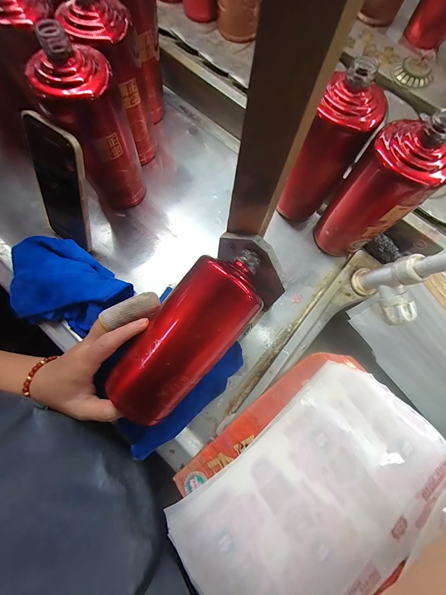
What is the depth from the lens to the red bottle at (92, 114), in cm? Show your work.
Opposite edges: (40, 20), (137, 204)
Actual size across the line of sight ≈ 28.0 cm
Size in the image = √((137 - 40)² + (204 - 20)²) = 208 px
Focal length ≈ 240 px
Distance from the camera = focal length · actual size / size in the image = 240 · 28.0 / 208 = 32.3 cm
